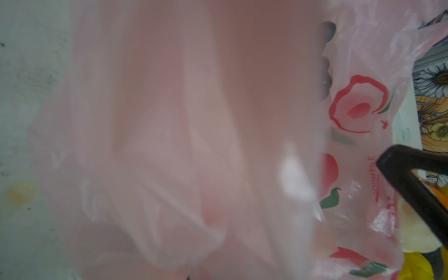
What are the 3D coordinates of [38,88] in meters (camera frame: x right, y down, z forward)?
(-0.112, -0.027, 0.098)

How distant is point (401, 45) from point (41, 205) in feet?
0.908

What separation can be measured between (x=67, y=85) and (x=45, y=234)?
0.086 metres

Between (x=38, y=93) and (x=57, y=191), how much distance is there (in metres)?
0.058

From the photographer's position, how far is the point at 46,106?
3.88 inches

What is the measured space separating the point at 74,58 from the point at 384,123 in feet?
0.902

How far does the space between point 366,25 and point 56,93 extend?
0.779 feet

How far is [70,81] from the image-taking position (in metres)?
0.105

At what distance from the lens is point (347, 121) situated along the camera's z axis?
180 mm

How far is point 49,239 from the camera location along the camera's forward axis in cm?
9.2

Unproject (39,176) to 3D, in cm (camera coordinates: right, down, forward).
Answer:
(-10.6, 2.3, 9.3)

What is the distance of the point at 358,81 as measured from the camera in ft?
0.514

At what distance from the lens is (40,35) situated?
0.101 metres

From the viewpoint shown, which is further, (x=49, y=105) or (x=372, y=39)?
(x=372, y=39)

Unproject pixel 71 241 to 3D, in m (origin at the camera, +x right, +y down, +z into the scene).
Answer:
(-0.090, 0.061, 0.096)

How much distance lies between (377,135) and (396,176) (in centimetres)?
10.4

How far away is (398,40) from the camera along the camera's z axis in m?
0.127

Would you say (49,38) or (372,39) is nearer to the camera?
(49,38)

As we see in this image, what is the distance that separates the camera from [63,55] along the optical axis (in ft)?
0.345

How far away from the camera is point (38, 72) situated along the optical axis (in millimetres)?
98

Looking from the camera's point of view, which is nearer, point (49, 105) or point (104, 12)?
point (49, 105)
